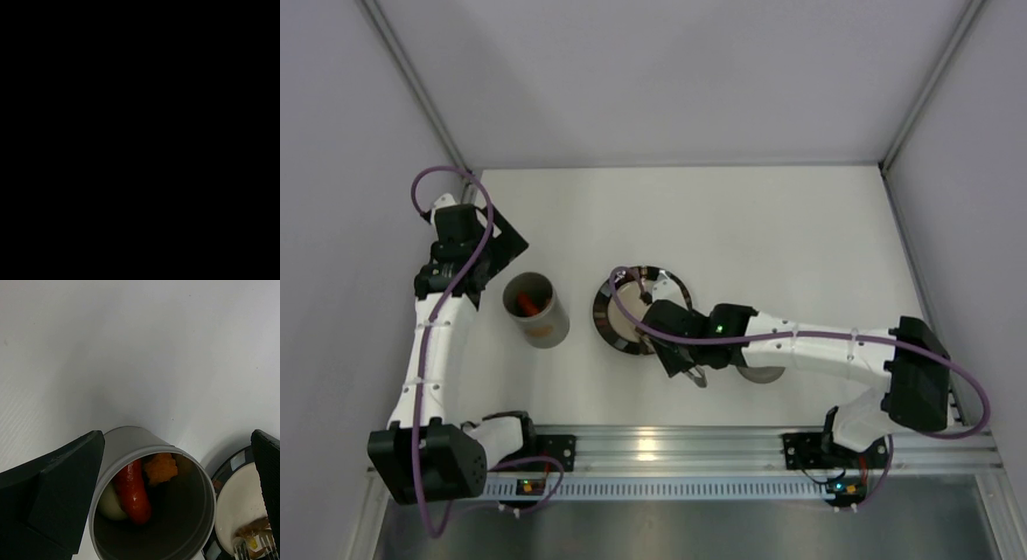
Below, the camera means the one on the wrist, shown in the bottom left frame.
Query: What lateral correction lines the TCP up with the red sausage at (132,491)?
[A] right by 4.1 cm
[B] left by 4.1 cm
Result: B
Query: How much reach is still needed along the approach axis to get level with the red sausage at (132,491)?
[A] 4.8 cm
[B] 9.1 cm
[C] 2.5 cm
[D] 1.3 cm
Result: D
Query: Estimate depth: the lunch box at (183,528).
[A] 17.2 cm
[B] 24.5 cm
Result: B
